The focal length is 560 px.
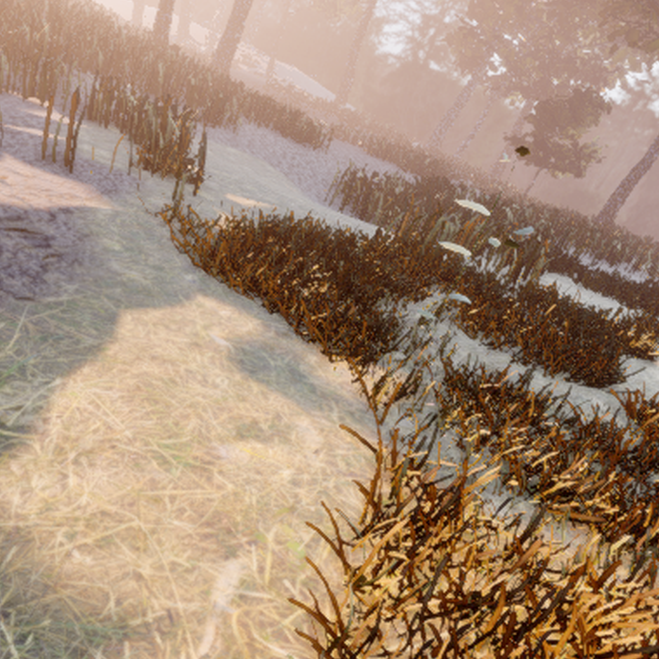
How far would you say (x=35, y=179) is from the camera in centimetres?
770

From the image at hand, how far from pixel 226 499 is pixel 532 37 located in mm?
61371

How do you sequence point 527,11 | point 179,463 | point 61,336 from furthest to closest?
point 527,11, point 61,336, point 179,463

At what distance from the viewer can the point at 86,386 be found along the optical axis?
3.68 metres

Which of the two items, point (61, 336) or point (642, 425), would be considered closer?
point (61, 336)

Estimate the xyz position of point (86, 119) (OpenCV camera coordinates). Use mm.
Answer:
(-6080, -5094, 13920)

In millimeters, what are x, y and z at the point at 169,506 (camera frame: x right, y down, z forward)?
(-906, 1005, 2937)

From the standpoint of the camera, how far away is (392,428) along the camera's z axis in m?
4.67

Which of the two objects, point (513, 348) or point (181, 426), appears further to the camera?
point (513, 348)

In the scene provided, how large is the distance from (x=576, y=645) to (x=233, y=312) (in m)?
4.32

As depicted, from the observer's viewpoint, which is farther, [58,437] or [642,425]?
[642,425]

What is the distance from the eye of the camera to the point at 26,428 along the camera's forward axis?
306cm

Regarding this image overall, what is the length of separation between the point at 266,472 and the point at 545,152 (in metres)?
44.6

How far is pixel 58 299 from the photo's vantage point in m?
4.69

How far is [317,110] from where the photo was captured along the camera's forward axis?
5683 cm

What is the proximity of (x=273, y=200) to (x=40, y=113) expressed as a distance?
554cm

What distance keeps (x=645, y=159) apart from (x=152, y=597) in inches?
1656

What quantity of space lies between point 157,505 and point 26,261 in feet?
11.1

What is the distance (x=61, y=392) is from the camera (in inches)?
138

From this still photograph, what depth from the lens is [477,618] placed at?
302 centimetres

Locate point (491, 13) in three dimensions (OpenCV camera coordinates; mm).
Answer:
(13348, -26714, 55085)

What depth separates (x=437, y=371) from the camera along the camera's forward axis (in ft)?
22.3

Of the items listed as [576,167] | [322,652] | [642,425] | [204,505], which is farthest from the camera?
[576,167]
